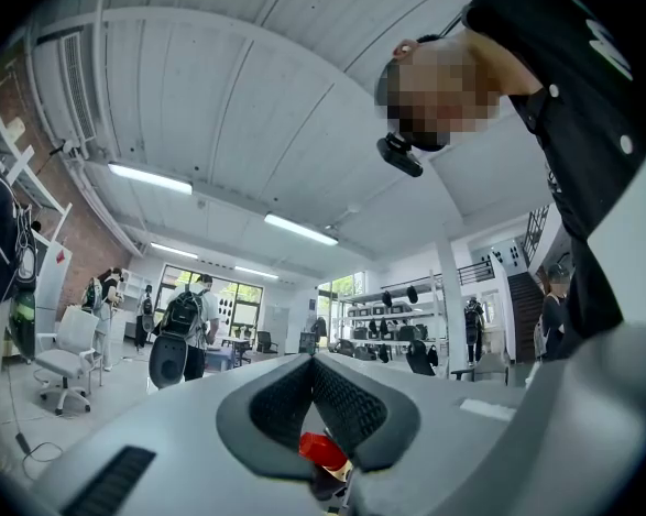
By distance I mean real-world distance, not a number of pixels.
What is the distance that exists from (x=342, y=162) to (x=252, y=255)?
3262 millimetres

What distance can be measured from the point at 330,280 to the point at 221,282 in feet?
11.596

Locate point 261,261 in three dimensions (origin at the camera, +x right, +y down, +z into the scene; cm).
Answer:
(-161.7, 7.7, 420.2)

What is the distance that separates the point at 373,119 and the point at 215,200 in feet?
7.085

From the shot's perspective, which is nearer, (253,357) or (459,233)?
(459,233)

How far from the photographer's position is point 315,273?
4998 millimetres

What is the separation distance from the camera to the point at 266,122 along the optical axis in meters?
1.355

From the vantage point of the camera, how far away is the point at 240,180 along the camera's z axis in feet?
6.644

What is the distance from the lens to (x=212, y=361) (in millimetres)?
1407

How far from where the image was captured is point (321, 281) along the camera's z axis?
5.124 meters

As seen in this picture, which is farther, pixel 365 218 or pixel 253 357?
pixel 253 357

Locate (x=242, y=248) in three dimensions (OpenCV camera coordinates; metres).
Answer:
(-1.966, -0.261, 3.832)

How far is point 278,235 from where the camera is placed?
3.299 meters

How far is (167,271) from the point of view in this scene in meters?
4.013

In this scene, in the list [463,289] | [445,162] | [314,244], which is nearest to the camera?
[445,162]

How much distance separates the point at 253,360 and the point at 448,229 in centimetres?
601.6

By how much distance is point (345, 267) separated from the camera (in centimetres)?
461.8

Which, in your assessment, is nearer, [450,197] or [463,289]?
[450,197]

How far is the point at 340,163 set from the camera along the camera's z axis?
179.0 centimetres

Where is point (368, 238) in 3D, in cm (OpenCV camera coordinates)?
(87.8, -39.0, 320.2)

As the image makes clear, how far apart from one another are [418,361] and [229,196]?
10.625 ft

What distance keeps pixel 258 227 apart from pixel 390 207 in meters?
2.337

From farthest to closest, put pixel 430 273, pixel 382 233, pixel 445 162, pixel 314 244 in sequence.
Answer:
1. pixel 314 244
2. pixel 382 233
3. pixel 430 273
4. pixel 445 162
